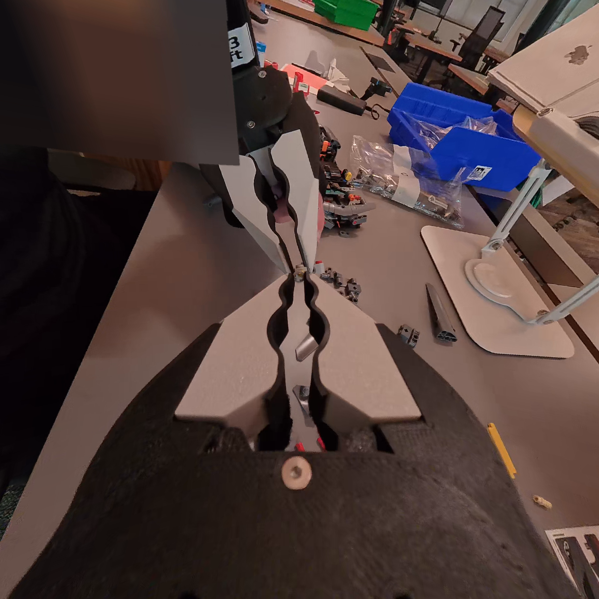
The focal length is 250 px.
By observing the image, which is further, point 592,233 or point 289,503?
point 592,233

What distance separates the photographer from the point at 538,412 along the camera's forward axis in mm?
265

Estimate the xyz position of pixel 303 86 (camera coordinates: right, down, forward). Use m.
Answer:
(0.011, -0.548, 0.647)

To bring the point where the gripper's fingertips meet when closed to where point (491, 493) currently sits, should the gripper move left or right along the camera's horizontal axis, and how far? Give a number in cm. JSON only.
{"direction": "right", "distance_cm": 3.8}

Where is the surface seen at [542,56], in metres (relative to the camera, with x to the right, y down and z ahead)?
(0.318, -0.319, 0.329)

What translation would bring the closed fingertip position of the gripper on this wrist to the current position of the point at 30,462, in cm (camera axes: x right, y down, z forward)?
(-32.2, 21.0, 14.9)

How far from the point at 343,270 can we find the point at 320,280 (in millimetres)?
203

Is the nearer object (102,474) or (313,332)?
(102,474)

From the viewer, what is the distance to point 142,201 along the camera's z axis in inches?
18.11

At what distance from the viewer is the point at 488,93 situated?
2.779ft

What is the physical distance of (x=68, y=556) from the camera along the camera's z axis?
0.138 ft

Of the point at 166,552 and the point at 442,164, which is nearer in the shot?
the point at 166,552

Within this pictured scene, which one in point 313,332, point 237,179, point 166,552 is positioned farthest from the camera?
point 237,179

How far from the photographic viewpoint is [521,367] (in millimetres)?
297

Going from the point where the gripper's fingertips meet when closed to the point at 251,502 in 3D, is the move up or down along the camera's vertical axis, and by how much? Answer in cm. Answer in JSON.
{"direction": "down", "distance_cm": 5.2}

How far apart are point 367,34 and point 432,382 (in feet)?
6.653

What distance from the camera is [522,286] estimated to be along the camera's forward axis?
1.260ft

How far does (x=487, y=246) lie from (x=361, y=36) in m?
1.693

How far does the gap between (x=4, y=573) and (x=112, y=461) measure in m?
0.172

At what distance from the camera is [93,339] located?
0.203 m

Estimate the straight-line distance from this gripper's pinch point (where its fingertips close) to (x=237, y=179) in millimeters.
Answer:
88

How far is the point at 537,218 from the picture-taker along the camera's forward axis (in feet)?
1.830

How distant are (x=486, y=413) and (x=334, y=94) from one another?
2.508ft

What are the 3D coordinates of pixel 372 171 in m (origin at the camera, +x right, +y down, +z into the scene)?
(0.130, -0.228, 0.448)

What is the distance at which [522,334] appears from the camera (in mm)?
324

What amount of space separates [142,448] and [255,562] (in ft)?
0.113

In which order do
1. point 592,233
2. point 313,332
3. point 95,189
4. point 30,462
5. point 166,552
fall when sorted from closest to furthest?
point 166,552 → point 313,332 → point 30,462 → point 95,189 → point 592,233
